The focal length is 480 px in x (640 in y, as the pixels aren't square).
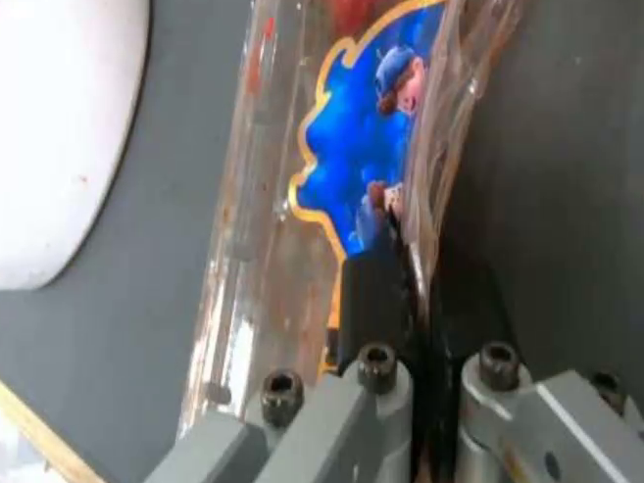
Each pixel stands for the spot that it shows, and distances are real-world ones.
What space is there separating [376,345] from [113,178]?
0.205 metres

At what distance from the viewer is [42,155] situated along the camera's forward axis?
0.241m

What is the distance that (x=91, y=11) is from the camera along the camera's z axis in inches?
9.50

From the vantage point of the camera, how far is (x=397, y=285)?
0.110 meters

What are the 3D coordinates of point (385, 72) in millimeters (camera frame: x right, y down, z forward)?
(19, -38, 142)

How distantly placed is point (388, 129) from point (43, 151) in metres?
0.183

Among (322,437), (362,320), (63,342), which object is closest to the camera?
(322,437)

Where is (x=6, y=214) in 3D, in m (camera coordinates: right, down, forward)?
(-0.152, -0.010, 0.245)

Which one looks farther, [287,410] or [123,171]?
[123,171]

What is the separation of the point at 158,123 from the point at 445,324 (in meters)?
0.178

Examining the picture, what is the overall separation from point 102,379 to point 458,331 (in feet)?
0.630

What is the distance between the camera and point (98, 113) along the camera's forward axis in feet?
0.809

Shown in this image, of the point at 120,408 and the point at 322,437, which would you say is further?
the point at 120,408

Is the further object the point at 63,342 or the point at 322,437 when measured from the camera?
the point at 63,342

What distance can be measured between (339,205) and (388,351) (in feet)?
0.191

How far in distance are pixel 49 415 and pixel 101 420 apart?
5.1 centimetres

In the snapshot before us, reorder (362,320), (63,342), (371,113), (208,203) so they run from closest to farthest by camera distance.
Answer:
(362,320)
(371,113)
(208,203)
(63,342)

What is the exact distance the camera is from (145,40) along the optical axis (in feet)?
0.829

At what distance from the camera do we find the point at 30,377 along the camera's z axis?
278mm

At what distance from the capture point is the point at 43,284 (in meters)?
0.281

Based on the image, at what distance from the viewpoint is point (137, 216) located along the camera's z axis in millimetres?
235

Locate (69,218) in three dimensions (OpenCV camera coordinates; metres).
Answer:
(-0.128, -0.009, 0.255)

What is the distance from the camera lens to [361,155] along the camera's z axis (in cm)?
14.3
